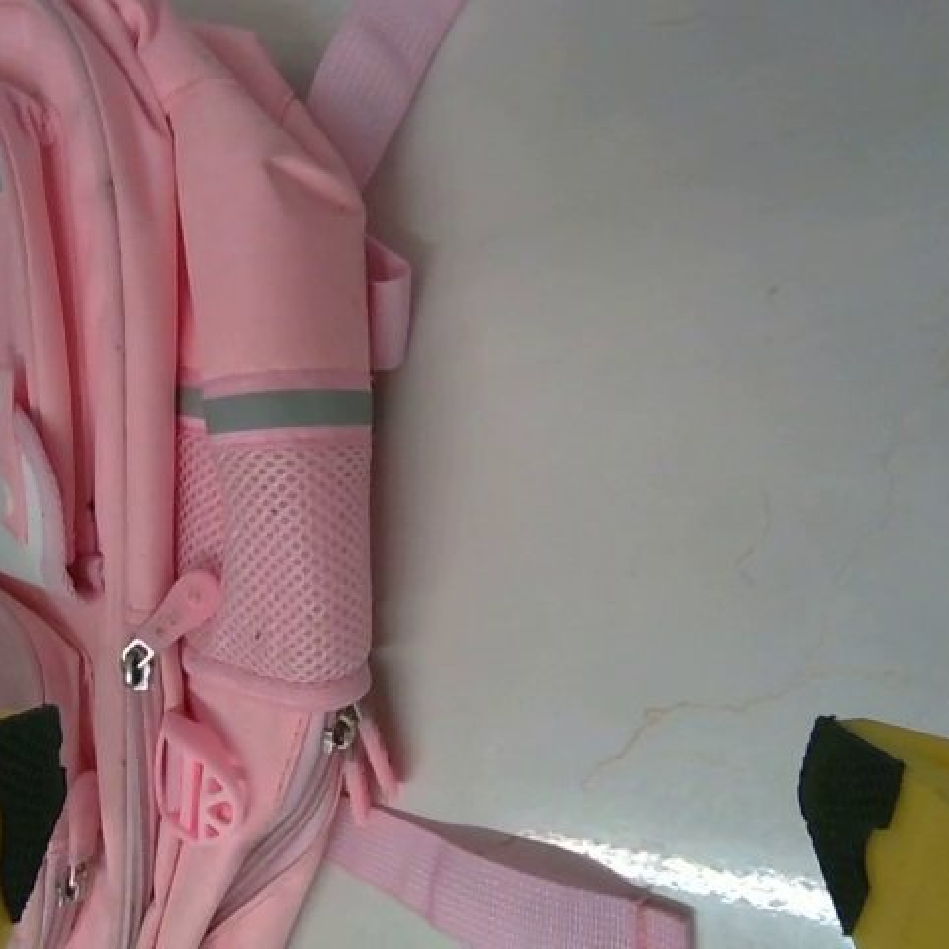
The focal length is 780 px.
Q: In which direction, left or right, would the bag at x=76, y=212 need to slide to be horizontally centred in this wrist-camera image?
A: Right.
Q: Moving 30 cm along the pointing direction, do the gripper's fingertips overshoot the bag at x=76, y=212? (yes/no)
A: Yes.
